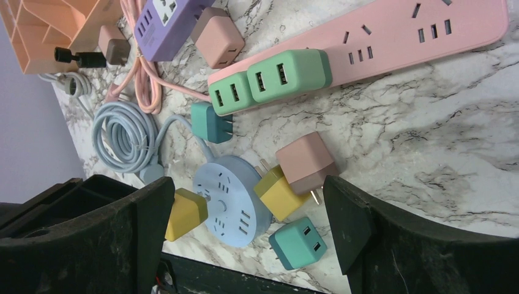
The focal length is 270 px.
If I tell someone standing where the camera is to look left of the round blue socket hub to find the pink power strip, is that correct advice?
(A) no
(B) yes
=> (A)
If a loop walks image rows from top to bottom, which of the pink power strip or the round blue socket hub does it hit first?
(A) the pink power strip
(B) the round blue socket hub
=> (A)
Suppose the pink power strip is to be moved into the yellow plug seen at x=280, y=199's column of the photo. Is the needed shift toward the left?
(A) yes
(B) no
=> (A)
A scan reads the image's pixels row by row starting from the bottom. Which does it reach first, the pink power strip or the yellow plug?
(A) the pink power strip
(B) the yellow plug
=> (B)
